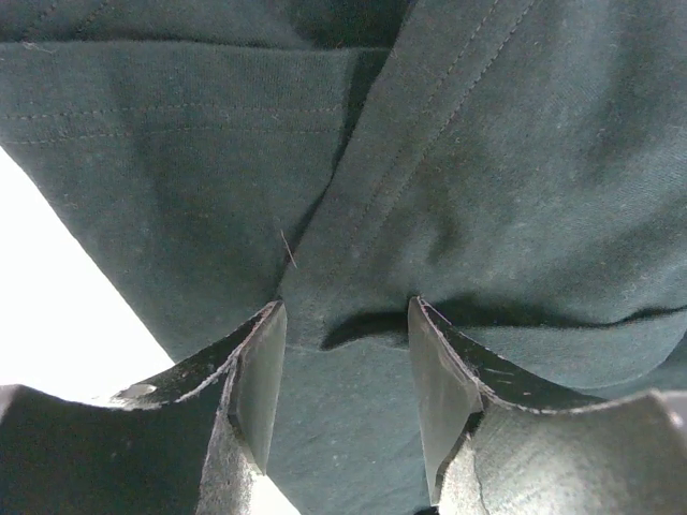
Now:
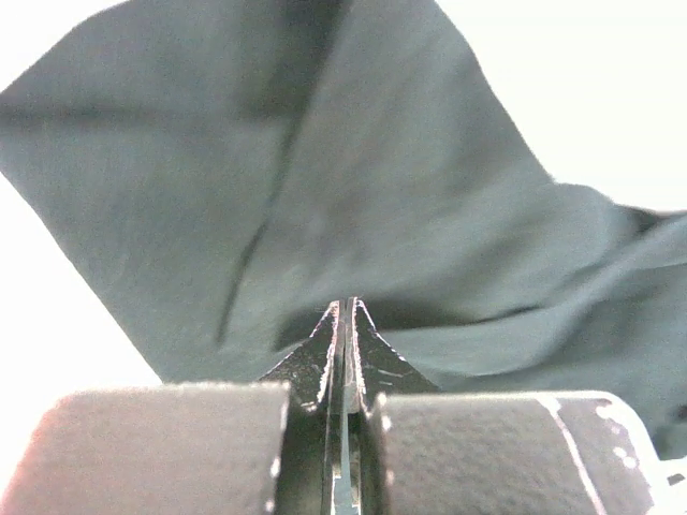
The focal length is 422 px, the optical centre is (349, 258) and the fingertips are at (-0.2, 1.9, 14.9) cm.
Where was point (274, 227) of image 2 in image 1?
[335, 200]
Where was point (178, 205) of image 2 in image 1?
[212, 154]
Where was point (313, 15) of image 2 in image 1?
out of view
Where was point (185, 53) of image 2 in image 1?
out of view
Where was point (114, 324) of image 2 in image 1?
[135, 319]
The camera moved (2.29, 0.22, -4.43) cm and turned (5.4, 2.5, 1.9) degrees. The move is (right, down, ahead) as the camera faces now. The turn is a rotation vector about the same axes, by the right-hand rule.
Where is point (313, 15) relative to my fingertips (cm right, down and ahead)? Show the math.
Match in image 1: out of view, so can't triangulate
Depth by eye ≈ 13.1 cm
Right of the camera = (x - centre x) · depth / focal length = (313 - 349) · 13.1 / 422 = -1.1 cm
Down from the camera = (y - centre y) · depth / focal length = (15 - 258) · 13.1 / 422 = -7.5 cm
Offset = (right, down, depth) - fingertips = (-1.1, -7.5, 13.1) - (-0.2, 1.9, 14.9) = (-0.9, -9.4, -1.8) cm
Between the fingers? no
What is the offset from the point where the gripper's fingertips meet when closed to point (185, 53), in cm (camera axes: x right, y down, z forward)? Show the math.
Match in image 1: out of view, so can't triangulate
Depth by eye ≈ 13.3 cm
Right of the camera = (x - centre x) · depth / focal length = (185 - 349) · 13.3 / 422 = -5.2 cm
Down from the camera = (y - centre y) · depth / focal length = (53 - 258) · 13.3 / 422 = -6.5 cm
Offset = (right, down, depth) - fingertips = (-5.2, -6.5, 13.3) - (-0.2, 1.9, 14.9) = (-5.0, -8.4, -1.6) cm
Between the fingers? no
